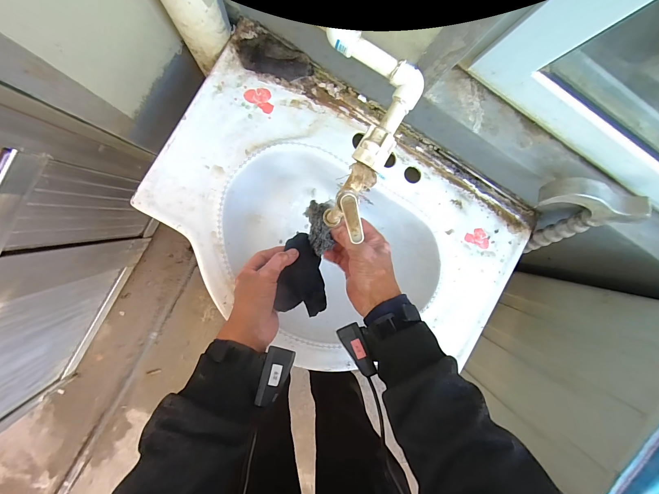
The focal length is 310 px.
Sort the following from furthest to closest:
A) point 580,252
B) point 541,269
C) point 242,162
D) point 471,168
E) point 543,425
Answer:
point 541,269
point 580,252
point 543,425
point 471,168
point 242,162

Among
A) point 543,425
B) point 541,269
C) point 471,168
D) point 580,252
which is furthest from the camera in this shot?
point 541,269

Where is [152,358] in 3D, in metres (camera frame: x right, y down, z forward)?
(-0.687, 0.433, 1.206)

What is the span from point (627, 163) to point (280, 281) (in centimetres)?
50.1

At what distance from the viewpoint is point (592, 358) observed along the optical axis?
0.638 m

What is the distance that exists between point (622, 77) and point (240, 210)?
57.7cm

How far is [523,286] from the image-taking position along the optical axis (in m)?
0.878

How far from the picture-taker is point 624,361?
57.4 centimetres

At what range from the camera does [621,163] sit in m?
0.416

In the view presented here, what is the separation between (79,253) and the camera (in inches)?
30.41

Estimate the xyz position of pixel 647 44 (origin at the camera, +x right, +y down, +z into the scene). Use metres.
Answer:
(0.581, -0.371, 0.567)

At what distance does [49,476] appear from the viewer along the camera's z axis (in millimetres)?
1158

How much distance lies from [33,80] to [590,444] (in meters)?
0.942

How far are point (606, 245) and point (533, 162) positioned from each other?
0.854 ft

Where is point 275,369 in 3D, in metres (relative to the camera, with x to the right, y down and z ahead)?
(-0.065, 0.148, 0.374)

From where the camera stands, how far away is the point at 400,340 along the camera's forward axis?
1.241 feet

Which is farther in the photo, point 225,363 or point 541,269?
point 541,269

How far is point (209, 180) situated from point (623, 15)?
1.651 ft

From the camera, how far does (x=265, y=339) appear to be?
0.408m

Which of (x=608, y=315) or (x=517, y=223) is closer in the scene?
(x=517, y=223)

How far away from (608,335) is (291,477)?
686 mm

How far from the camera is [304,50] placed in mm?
474

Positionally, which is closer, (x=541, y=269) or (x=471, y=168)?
(x=471, y=168)
